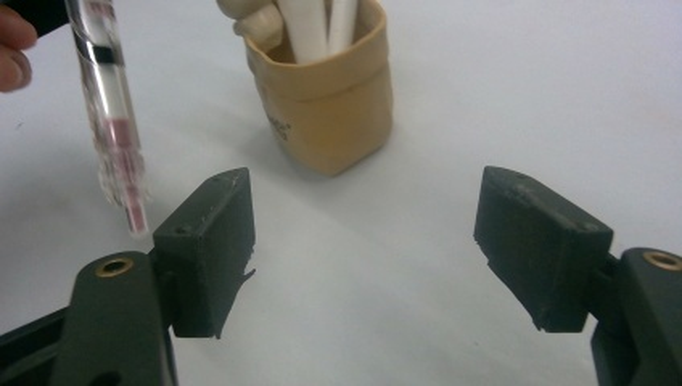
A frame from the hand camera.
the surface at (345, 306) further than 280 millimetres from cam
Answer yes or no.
no
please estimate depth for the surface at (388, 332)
Depth: 151 millimetres.
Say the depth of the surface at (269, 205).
It's 203 millimetres away.
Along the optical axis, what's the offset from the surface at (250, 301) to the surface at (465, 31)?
106 millimetres.
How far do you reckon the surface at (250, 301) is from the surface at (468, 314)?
Just about 101 millimetres.
